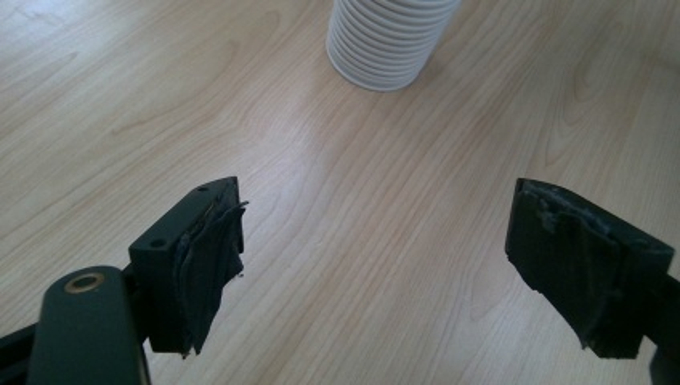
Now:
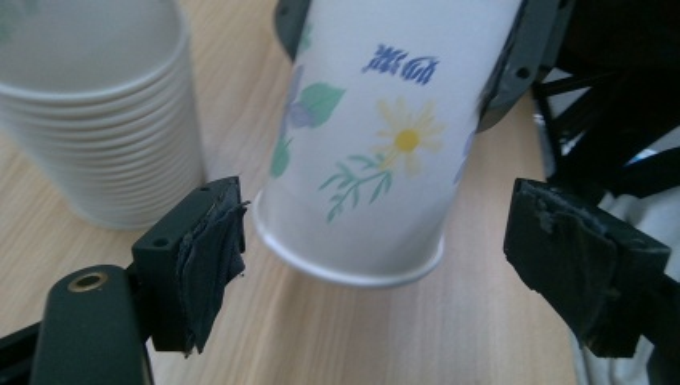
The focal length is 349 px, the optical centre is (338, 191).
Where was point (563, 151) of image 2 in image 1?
out of view
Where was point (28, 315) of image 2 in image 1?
[297, 116]
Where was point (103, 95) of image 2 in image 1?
out of view
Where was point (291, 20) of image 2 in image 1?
moved
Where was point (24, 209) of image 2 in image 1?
[301, 51]
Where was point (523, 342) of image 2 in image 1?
hidden
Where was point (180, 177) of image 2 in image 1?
[420, 56]
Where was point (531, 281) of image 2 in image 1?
on the gripper
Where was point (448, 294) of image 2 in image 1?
hidden
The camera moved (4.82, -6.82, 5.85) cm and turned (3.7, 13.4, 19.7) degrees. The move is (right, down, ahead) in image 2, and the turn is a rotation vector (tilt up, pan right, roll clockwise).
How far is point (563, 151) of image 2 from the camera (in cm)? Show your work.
Match in image 1: out of view, so can't triangulate
Estimated depth ≈ 35.8 cm
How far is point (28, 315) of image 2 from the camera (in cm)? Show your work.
Match in image 1: (297, 116)
Lens distortion: small
With the camera's turn undone = (297, 116) rotated by (-3.7, -13.4, -19.7) degrees = (192, 168)
Disparity in x = 192 − 28 = 164 px
Pixels from centre = 192 − 338 = -146 px
Depth = (focal length × move right − pixels from centre × move ahead) / disparity = (349 × 4.82 − (-146) × 5.85) / 164 = (1682.18 − (-854.1)) / 164 = 2536.28 / 164 = 15.5 cm
